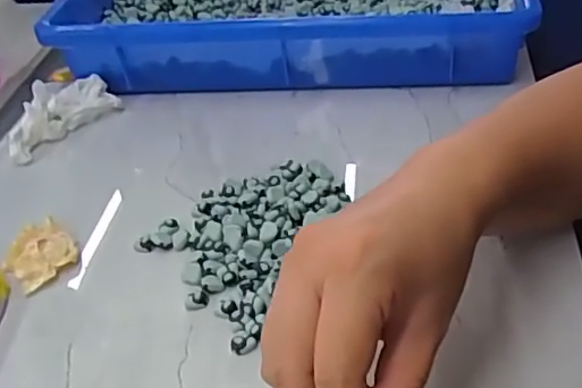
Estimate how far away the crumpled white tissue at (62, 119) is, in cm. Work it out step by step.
Edge pixels: (9, 157), (115, 95)
True size ≈ 9.1 cm
Apparent size = √((115 - 9)² + (157 - 95)²) = 123 px
Focal length ≈ 650 px
Distance = focal length × true size / apparent size = 650 × 9.1 / 123 = 48.1 cm
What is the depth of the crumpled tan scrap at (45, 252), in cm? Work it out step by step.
Edge pixels: (5, 275), (68, 231)
True size ≈ 4.5 cm
Apparent size = √((68 - 5)² + (275 - 231)²) = 77 px
Distance = focal length × true size / apparent size = 650 × 4.5 / 77 = 38.0 cm
